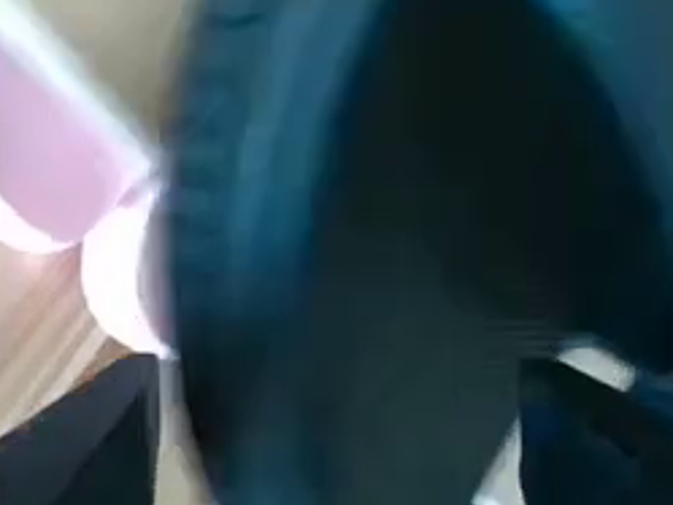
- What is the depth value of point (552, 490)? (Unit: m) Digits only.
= 0.094
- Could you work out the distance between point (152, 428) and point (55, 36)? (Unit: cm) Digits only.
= 4.9
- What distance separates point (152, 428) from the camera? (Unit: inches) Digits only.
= 3.7
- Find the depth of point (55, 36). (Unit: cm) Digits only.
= 10.4
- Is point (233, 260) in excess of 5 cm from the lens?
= yes
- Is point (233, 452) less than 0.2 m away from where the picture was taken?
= yes
